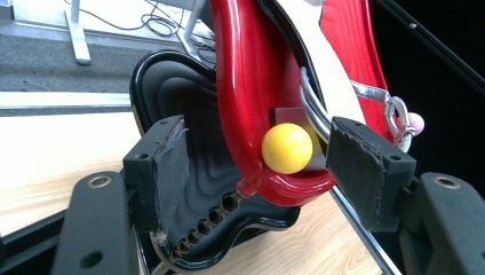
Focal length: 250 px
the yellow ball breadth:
3.0 cm
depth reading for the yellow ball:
14.6 cm
